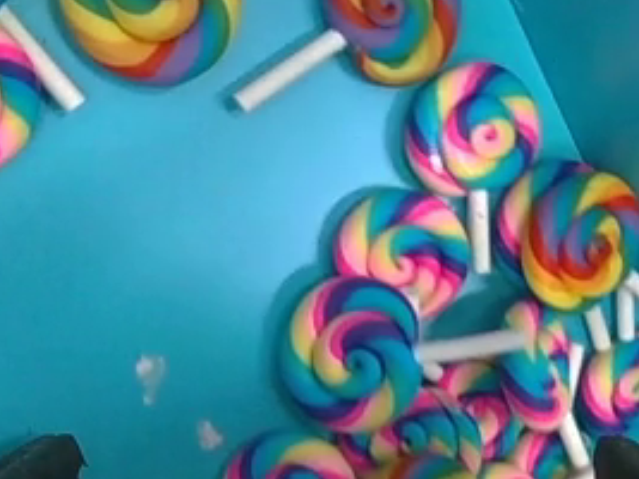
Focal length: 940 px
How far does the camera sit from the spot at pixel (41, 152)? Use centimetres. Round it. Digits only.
15
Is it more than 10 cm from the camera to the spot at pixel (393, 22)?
yes
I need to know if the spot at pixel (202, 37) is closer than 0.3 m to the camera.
yes
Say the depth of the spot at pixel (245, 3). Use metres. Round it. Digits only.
0.16
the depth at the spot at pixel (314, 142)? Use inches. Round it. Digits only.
6
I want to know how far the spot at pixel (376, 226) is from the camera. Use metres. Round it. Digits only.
0.17
